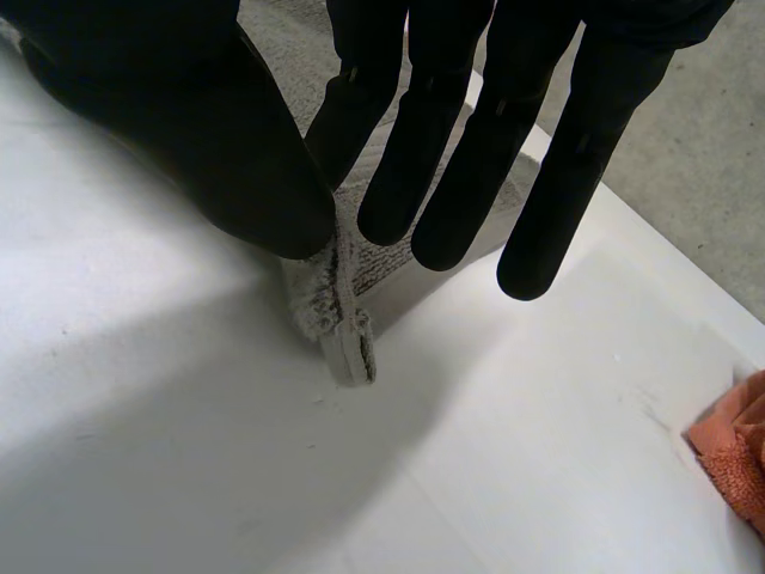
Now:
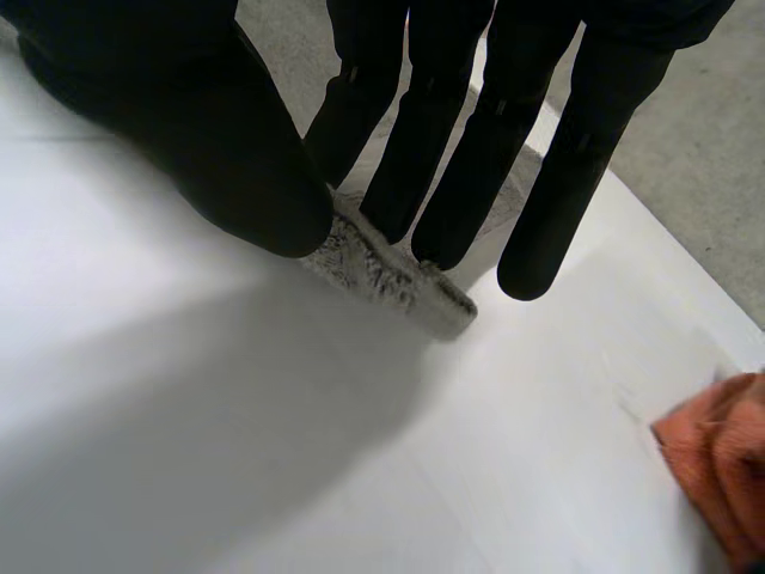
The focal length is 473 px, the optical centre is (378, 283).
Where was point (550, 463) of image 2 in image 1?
[584, 486]
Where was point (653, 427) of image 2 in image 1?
[685, 435]
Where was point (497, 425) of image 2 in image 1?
[519, 445]
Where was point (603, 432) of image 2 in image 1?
[634, 444]
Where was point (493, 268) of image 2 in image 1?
[492, 269]
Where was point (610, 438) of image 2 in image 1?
[642, 450]
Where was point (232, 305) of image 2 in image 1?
[188, 318]
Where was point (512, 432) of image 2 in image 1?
[536, 452]
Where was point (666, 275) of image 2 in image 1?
[665, 273]
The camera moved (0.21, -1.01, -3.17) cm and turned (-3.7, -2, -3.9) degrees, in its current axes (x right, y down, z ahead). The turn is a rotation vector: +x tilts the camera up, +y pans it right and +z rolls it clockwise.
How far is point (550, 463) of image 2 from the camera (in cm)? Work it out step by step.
Same point in image 1: (584, 486)
Lens distortion: small
Corrected for the turn = (584, 486) rotated by (3.7, 2, 3.9) degrees = (585, 467)
Parallax in x = 585 - 550 = 35 px
Pixels from centre = 585 - 378 = 207 px
Depth = (focal length * move right - pixels from centre * move ahead) / parallax = (473 * 0.21 - 207 * (-3.17)) / 35 = (99.33 - (-656.19)) / 35 = 755.52 / 35 = 21.6 cm
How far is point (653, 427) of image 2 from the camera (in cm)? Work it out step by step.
Same point in image 1: (685, 435)
Lens distortion: small
Corrected for the turn = (685, 435) rotated by (3.7, 2, 3.9) degrees = (692, 426)
Parallax in x = 692 - 653 = 39 px
Pixels from centre = 692 - 378 = 314 px
Depth = (focal length * move right - pixels from centre * move ahead) / parallax = (473 * 0.21 - 314 * (-3.17)) / 39 = (99.33 - (-995.38)) / 39 = 1094.71 / 39 = 28.1 cm
